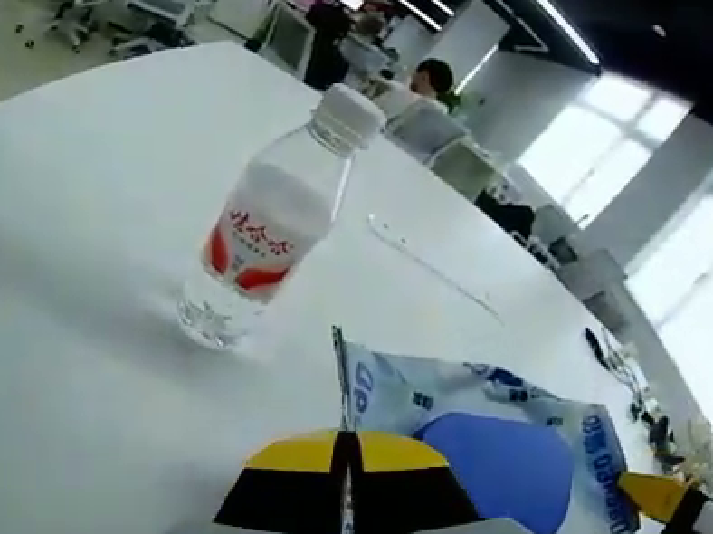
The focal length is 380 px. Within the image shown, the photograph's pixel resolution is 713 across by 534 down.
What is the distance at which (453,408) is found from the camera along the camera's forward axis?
172 mm

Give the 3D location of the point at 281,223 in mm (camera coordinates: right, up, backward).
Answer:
(-36, 21, -181)

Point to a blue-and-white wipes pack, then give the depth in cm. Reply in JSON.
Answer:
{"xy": [500, 448], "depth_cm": 16.3}

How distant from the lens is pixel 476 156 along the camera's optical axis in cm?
319.2

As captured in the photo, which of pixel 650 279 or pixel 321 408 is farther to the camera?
pixel 650 279

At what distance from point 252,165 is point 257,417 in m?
0.15

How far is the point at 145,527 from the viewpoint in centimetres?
13.2

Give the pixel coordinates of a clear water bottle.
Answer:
(270, 225)

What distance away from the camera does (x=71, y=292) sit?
0.626 ft

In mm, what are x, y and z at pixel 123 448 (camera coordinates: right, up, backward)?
(-119, -94, -155)

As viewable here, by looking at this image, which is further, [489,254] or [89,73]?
[489,254]

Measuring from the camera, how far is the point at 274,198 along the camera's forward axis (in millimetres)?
176

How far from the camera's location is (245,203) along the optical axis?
0.585 ft

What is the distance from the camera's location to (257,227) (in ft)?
0.59

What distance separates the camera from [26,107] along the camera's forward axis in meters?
0.25

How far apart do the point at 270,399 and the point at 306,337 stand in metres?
0.07

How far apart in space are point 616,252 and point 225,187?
10.300 ft

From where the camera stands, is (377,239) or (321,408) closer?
(321,408)

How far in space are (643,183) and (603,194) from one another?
46.9 cm
